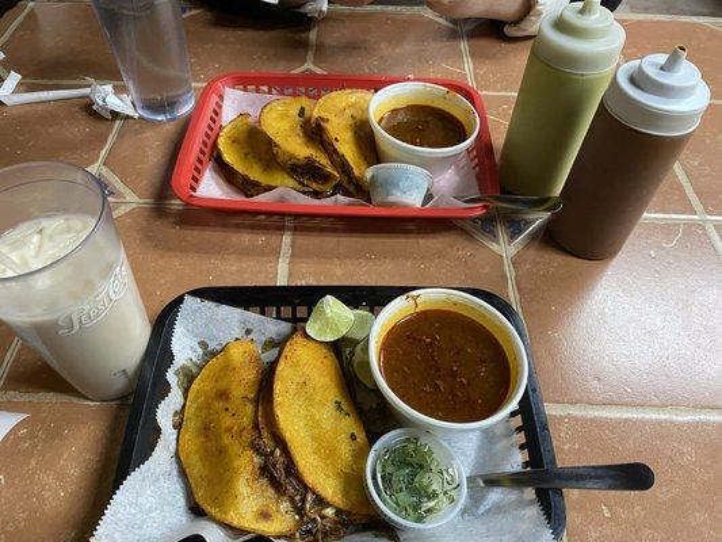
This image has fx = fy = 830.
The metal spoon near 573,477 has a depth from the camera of 491 mm.
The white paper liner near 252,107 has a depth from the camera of 837 mm.
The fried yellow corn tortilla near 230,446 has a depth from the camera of 536 mm.
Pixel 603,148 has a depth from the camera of 632 mm.
